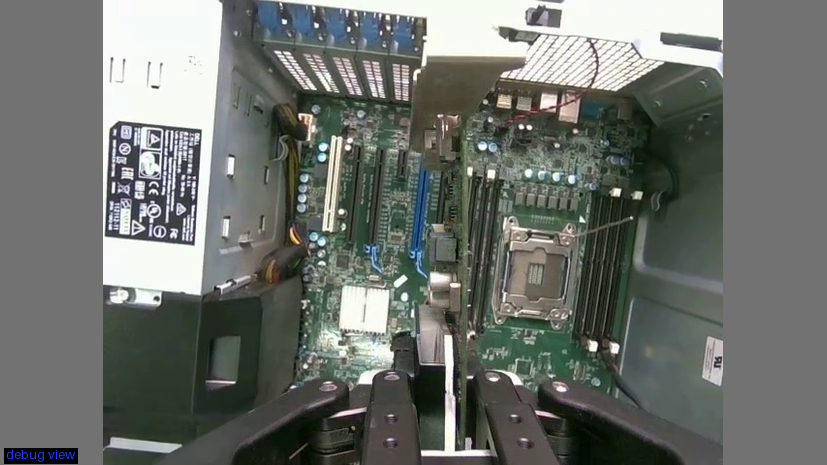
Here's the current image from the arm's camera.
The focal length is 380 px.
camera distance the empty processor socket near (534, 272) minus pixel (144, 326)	146 mm.
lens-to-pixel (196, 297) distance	214 mm.
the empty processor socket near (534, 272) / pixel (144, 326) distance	305 mm.
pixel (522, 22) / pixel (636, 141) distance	217 mm.
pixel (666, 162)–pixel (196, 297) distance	376 mm.
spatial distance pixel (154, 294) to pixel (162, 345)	30 mm.
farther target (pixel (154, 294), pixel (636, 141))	Pixel (636, 141).
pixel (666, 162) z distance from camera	329 mm.
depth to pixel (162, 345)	215 mm.
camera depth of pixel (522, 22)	203 mm.
